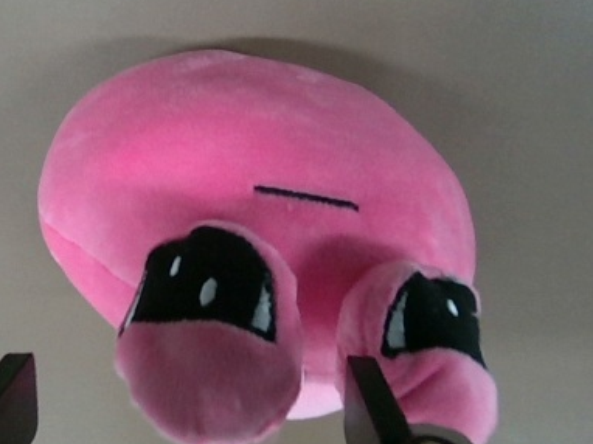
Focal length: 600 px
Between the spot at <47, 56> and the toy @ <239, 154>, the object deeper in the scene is the spot at <47, 56>.
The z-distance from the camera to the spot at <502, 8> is 0.300 m.
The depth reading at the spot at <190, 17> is 0.288 m.
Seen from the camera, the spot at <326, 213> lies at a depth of 0.191 m.
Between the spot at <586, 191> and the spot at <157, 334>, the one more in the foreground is the spot at <157, 334>.
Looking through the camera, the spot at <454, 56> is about 0.310 m away.
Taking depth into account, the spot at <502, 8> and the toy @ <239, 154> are 0.181 m apart.
